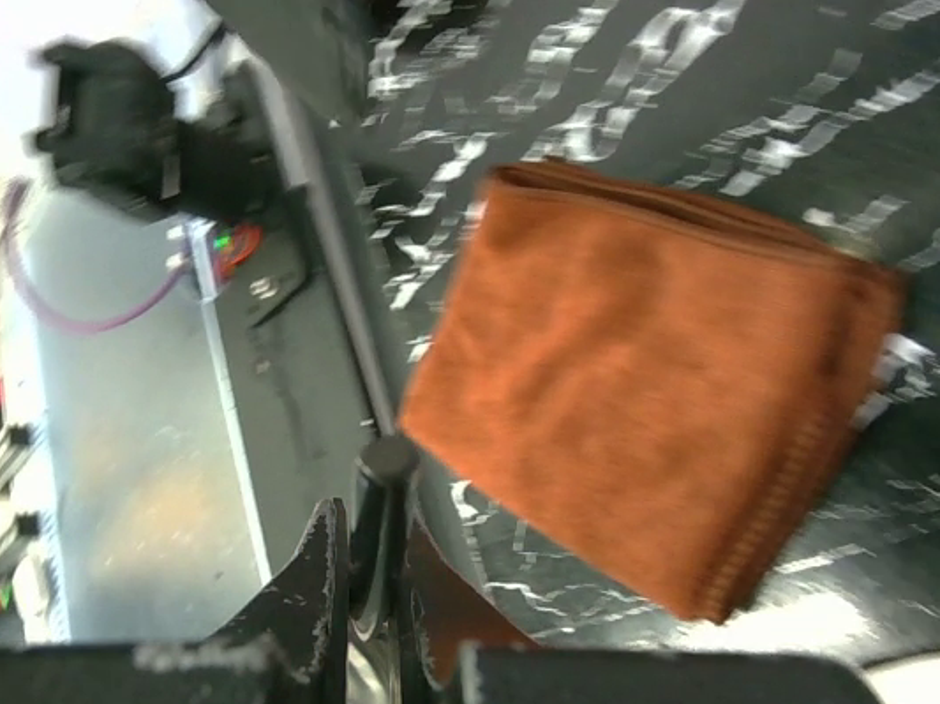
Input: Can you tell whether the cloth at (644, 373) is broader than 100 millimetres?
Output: yes
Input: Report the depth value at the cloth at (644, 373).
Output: Approximately 271 millimetres.
